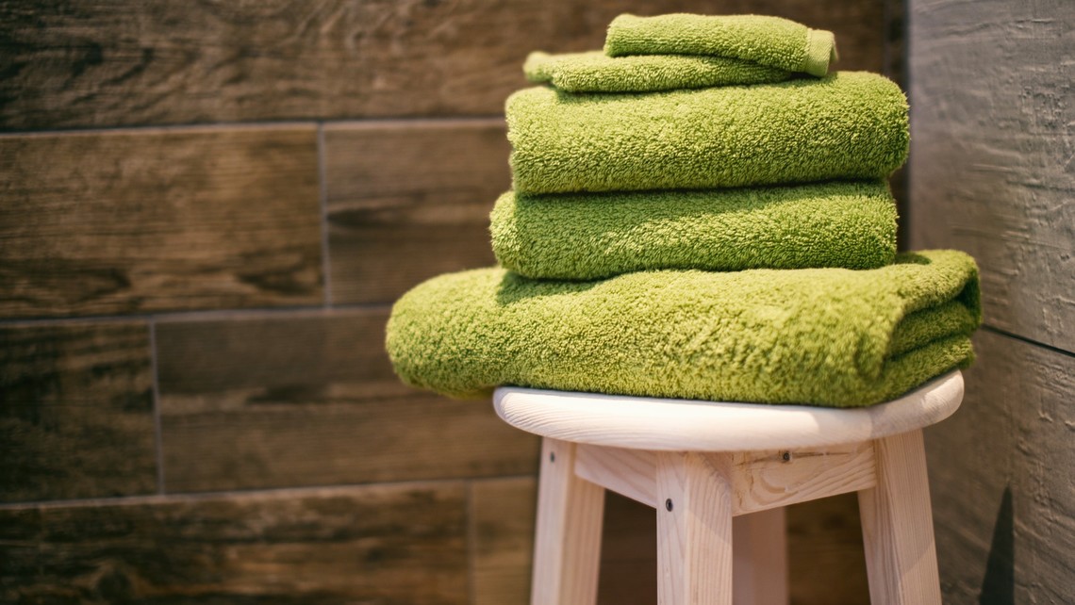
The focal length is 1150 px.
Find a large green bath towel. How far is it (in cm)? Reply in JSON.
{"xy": [697, 332], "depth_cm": 71.7}
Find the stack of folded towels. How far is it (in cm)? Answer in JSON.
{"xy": [697, 234], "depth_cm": 77.1}
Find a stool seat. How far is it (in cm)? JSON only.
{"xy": [719, 418], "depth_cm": 70.1}
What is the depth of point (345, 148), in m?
1.07
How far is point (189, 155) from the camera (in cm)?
105.9
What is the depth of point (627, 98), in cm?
79.4
